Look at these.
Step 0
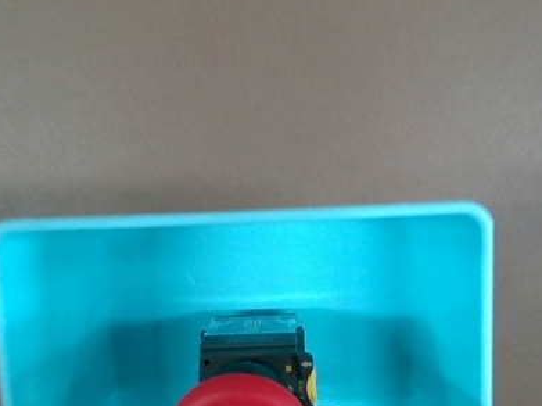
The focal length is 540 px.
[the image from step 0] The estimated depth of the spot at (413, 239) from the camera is 21.2 cm.
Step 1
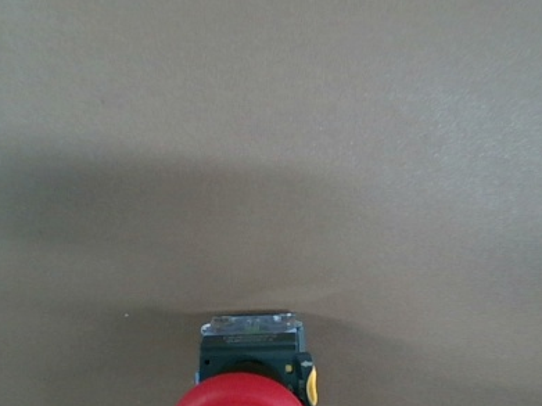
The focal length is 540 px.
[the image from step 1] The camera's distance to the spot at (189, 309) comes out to 21.5 cm.
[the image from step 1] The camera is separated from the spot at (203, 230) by 21.2 cm.
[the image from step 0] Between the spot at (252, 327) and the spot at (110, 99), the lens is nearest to the spot at (252, 327).
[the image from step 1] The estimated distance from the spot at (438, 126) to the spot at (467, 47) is 3.1 cm.
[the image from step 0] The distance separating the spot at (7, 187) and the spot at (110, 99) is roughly 5.7 cm.
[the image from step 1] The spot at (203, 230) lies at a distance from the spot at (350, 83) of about 8.0 cm.
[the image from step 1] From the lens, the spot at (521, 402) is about 21.3 cm away.
